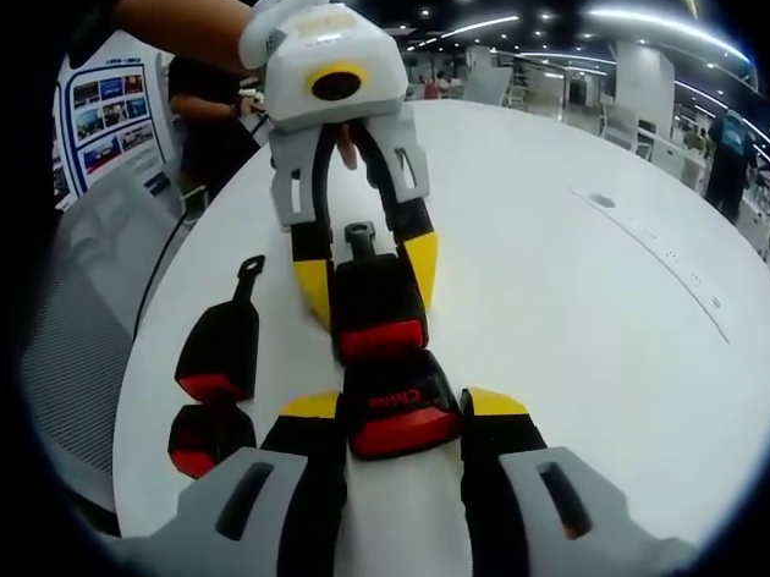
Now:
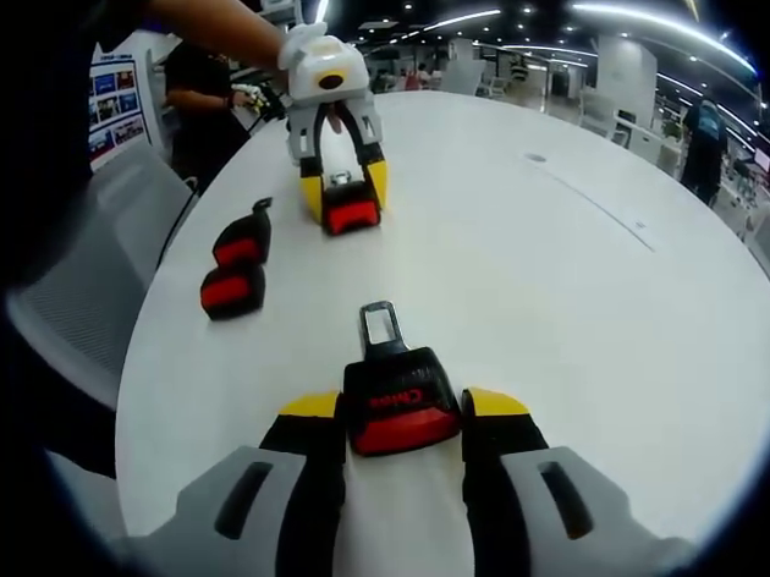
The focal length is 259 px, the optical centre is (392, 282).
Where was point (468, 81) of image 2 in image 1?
[491, 90]
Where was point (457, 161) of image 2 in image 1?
[515, 206]
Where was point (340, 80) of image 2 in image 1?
[355, 82]
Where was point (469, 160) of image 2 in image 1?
[529, 204]
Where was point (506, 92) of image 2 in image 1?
[525, 101]
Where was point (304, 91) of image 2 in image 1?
[287, 104]
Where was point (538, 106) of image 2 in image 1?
[555, 116]
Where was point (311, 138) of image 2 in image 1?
[308, 188]
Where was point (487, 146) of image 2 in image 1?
[541, 178]
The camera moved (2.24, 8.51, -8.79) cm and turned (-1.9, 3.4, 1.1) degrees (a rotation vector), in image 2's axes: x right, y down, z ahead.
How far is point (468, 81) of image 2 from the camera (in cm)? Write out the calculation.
In image 1: (491, 90)
Lens distortion: too large to triangulate
Depth by eye ≈ 113.9 cm
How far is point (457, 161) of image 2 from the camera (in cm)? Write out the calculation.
In image 1: (515, 206)
Lens distortion: too large to triangulate
Depth by eye ≈ 35.1 cm
